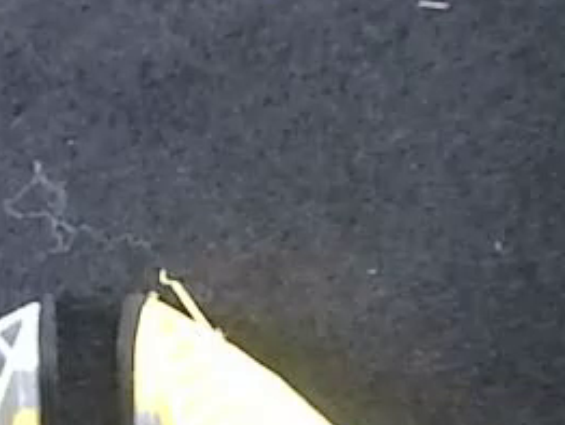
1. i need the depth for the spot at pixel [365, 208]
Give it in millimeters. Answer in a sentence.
Relative to the camera, the spot at pixel [365, 208] sits at a depth of 126 mm.
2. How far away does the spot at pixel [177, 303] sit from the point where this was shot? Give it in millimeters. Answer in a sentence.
The photo places the spot at pixel [177, 303] at a depth of 125 mm.
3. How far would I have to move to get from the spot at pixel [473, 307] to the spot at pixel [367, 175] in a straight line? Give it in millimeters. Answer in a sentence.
The real-world distance between the spot at pixel [473, 307] and the spot at pixel [367, 175] is approximately 22 mm.
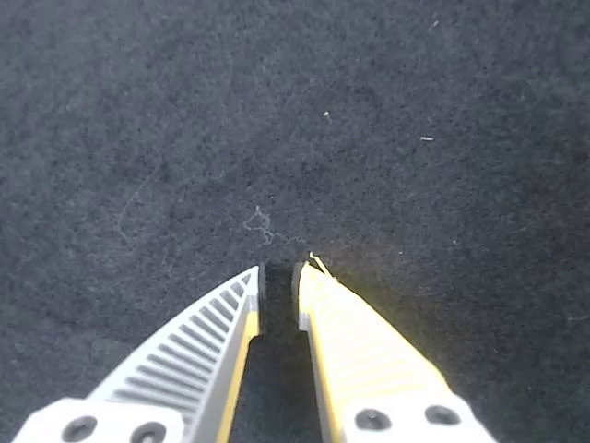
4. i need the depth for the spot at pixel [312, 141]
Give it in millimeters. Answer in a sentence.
Relative to the camera, the spot at pixel [312, 141] sits at a depth of 120 mm.
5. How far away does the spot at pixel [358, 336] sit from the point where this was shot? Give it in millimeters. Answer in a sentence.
The photo places the spot at pixel [358, 336] at a depth of 95 mm.
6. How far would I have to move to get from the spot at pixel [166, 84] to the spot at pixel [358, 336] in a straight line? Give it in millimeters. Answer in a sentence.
The real-world distance between the spot at pixel [166, 84] and the spot at pixel [358, 336] is approximately 86 mm.
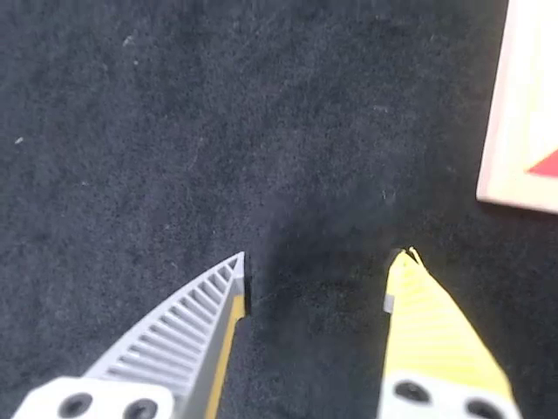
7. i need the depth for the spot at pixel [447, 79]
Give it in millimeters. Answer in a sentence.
Relative to the camera, the spot at pixel [447, 79] sits at a depth of 144 mm.
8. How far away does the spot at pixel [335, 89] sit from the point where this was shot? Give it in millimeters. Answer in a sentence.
The photo places the spot at pixel [335, 89] at a depth of 146 mm.
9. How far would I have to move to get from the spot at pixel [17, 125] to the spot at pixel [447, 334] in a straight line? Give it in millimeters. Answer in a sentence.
The real-world distance between the spot at pixel [17, 125] and the spot at pixel [447, 334] is approximately 165 mm.
